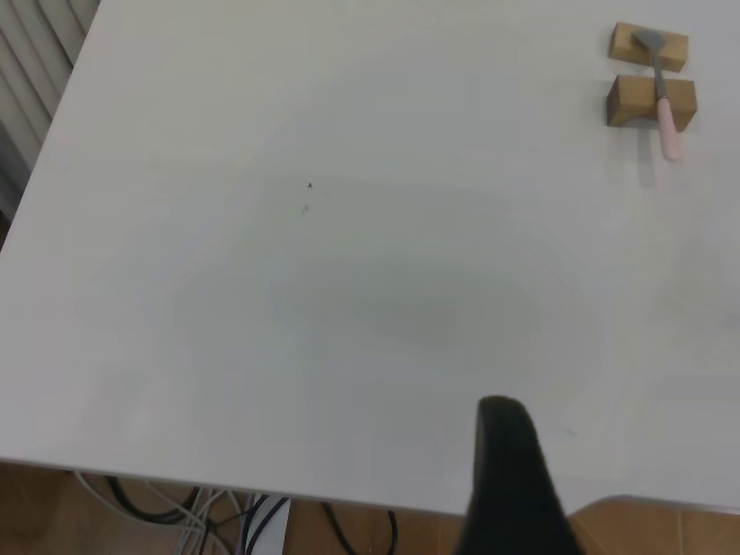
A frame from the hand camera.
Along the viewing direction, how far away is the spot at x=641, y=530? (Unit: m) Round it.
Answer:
Depth: 1.29 meters.
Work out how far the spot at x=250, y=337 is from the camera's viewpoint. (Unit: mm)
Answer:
It's about 512 millimeters away.
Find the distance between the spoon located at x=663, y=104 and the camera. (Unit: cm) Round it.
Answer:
Estimated at 56 centimeters.
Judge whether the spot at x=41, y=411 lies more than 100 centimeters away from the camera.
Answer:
No
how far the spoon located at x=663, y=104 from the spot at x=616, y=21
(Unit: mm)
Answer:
~125 millimeters
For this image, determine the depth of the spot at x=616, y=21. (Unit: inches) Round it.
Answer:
Around 25 inches.
